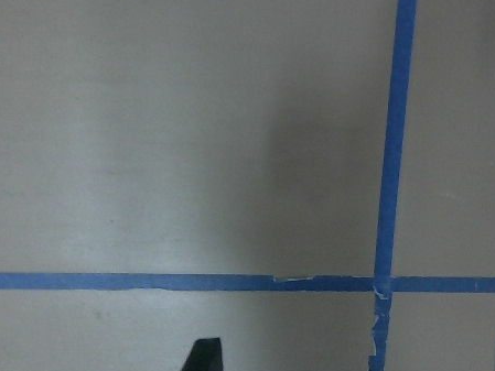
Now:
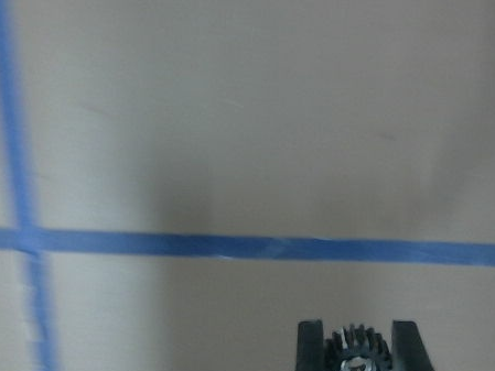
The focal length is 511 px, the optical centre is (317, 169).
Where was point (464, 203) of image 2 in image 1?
out of view
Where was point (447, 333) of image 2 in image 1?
out of view
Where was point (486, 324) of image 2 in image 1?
out of view
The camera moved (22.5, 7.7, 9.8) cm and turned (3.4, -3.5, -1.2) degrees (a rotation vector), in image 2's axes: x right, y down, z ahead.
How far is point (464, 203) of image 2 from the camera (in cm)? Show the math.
In image 1: out of view, so can't triangulate
Depth by eye: about 20.0 cm
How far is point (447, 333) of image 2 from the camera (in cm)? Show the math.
In image 1: out of view, so can't triangulate
Depth by eye: about 20.8 cm
